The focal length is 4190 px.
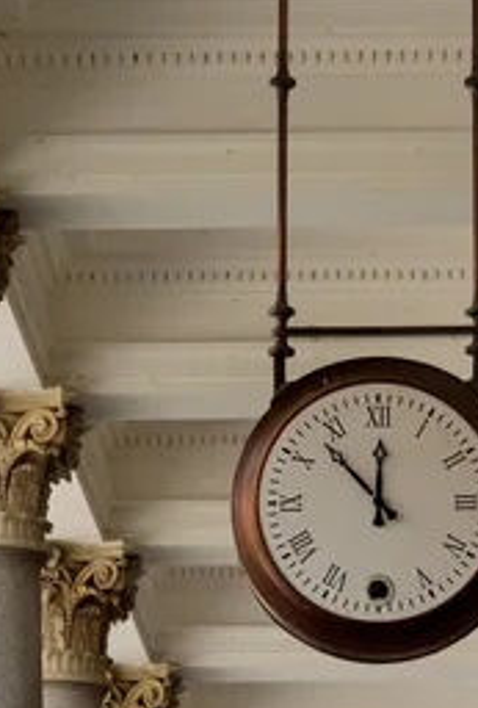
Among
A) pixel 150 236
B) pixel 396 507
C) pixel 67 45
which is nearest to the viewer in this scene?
pixel 396 507

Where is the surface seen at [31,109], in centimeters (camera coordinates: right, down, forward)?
(-102, -121, 2077)

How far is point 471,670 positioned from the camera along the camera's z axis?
31573 mm

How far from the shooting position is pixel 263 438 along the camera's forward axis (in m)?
15.7

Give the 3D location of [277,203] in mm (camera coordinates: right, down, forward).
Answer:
(175, -683, 19008)

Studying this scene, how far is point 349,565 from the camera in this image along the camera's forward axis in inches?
608

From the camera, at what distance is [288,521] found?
1559 centimetres

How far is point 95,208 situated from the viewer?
2099cm

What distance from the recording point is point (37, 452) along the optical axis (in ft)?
77.6

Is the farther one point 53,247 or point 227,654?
point 227,654

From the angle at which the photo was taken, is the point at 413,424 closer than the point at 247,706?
Yes

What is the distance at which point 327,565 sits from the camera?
15430 mm

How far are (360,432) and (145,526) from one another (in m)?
12.3

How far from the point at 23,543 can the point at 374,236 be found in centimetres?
280

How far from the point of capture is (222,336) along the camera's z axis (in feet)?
81.3

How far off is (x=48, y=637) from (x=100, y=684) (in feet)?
1.50

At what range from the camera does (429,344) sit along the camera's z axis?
2565 cm

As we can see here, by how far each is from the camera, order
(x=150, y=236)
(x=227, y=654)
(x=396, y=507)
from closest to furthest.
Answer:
(x=396, y=507) < (x=150, y=236) < (x=227, y=654)

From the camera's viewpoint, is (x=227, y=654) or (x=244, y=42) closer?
(x=244, y=42)

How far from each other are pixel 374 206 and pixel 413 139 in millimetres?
387

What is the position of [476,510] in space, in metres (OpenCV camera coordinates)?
(0.88, 0.58, 15.47)

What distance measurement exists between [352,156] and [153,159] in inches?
39.1

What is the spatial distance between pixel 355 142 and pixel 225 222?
0.79m
